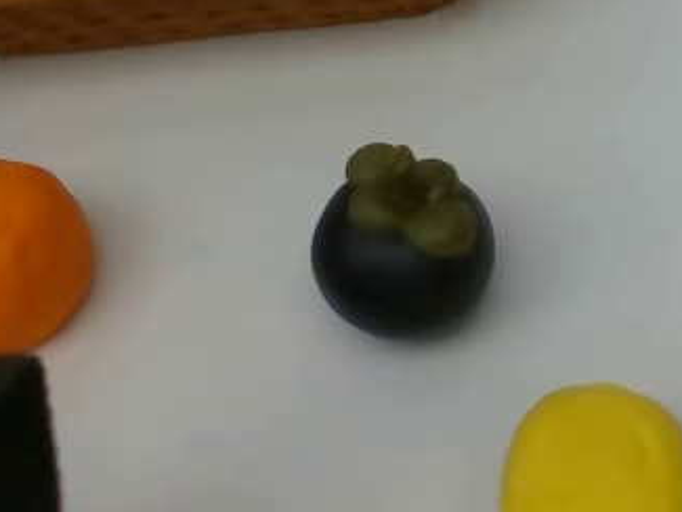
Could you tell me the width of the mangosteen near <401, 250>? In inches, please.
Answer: 2.3
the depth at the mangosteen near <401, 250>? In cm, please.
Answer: 41.1
